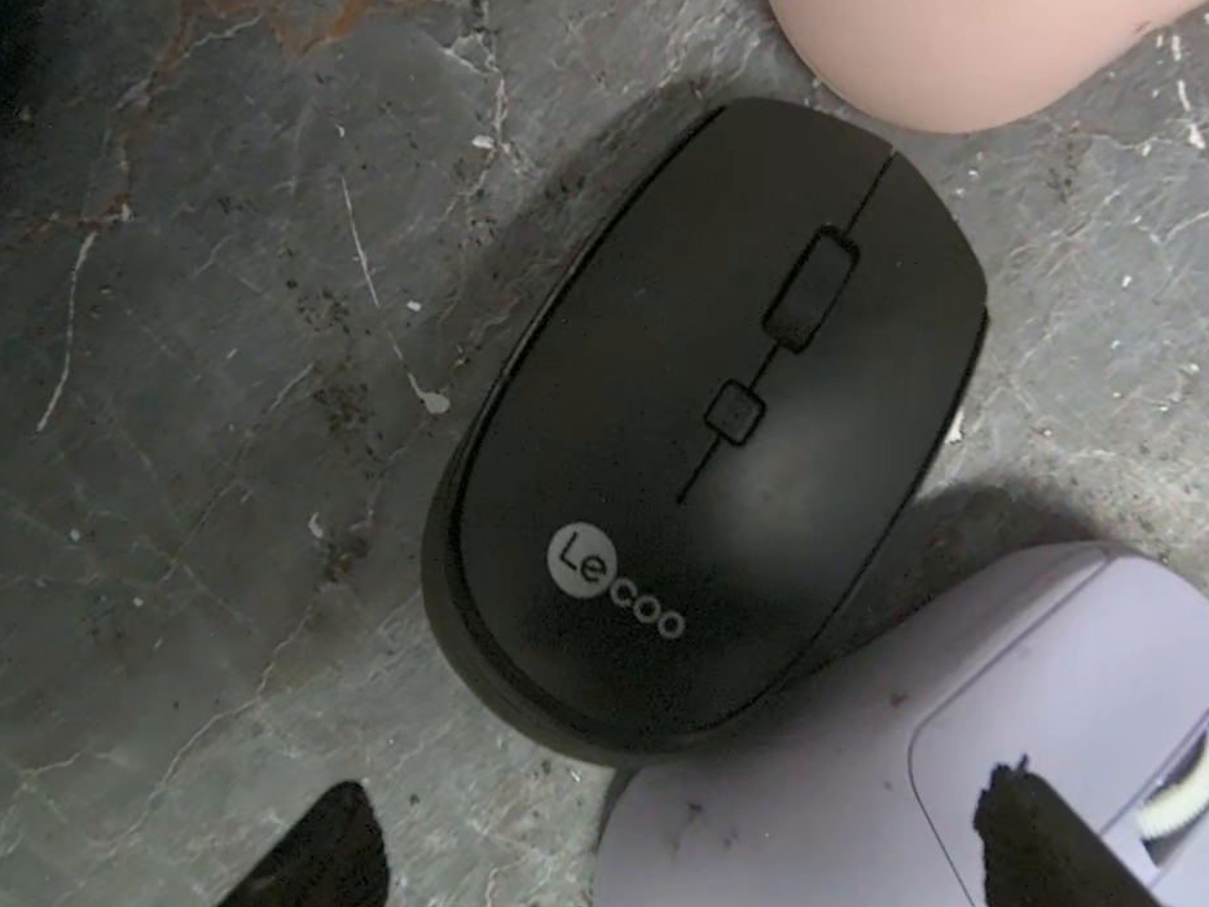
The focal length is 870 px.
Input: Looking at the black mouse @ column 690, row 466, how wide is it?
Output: Somewhere near 2.2in.
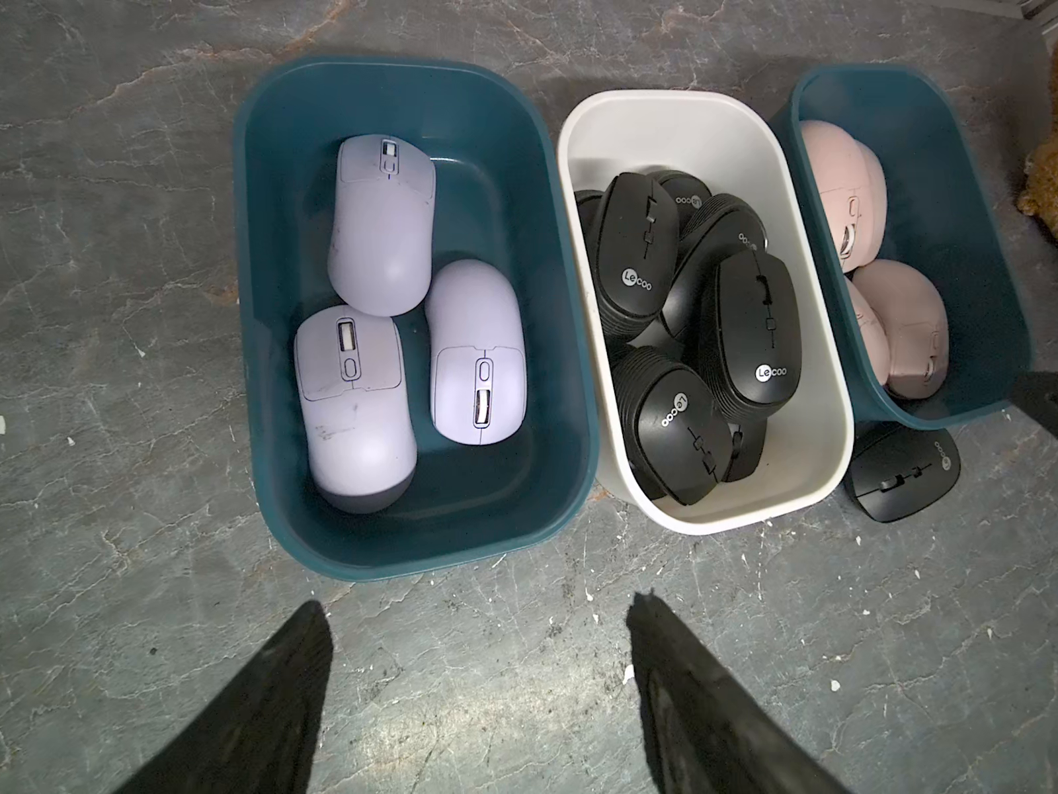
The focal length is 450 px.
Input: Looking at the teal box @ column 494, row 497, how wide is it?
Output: Somewhere near 6.5in.
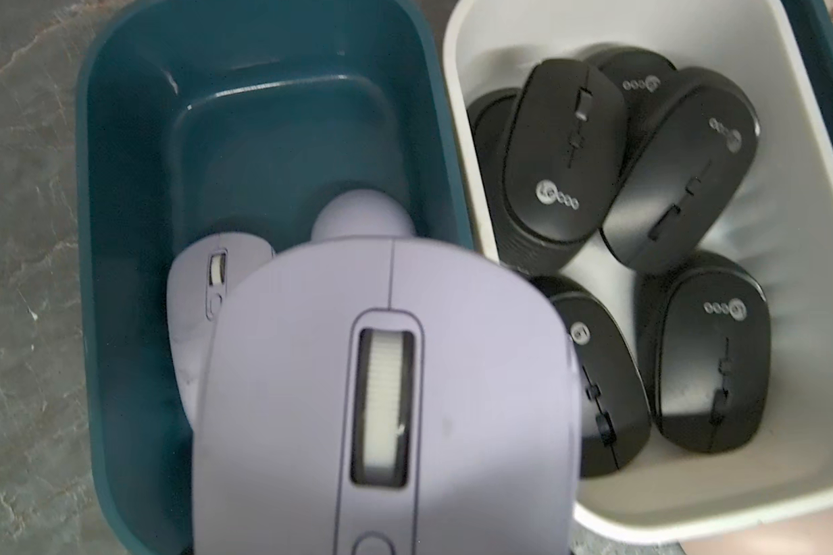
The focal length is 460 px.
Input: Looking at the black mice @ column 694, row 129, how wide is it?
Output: Somewhere near 2.2in.
